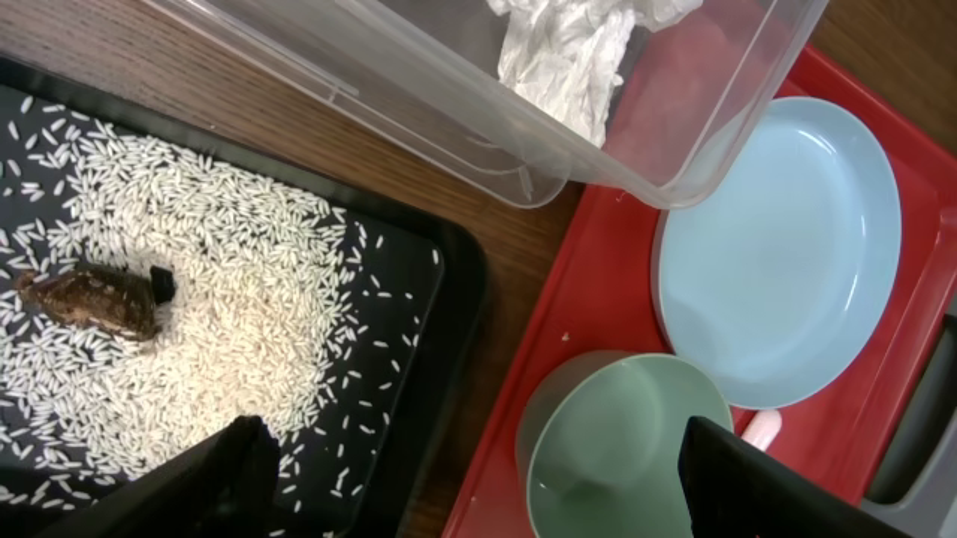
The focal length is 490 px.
How far is it, along the gripper's heading, from the fingertips to the mint green bowl at pixel <613, 405>? Reply in plain English.
Looks like 5.8 inches.
Checking alignment with the black tray at pixel <446, 284>: does the arm go left or right? Reply in plain English.
Left!
How far are you from the light blue plate at pixel <779, 253>? Measure from the fingertips. Reply in plain English.
11.2 inches, roughly.
Ignoring left-right and up-down, how far ahead of the fingers along the gripper's pointing direction is the black tray at pixel <446, 284>? Reply in plain English.
Roughly 5.7 inches.
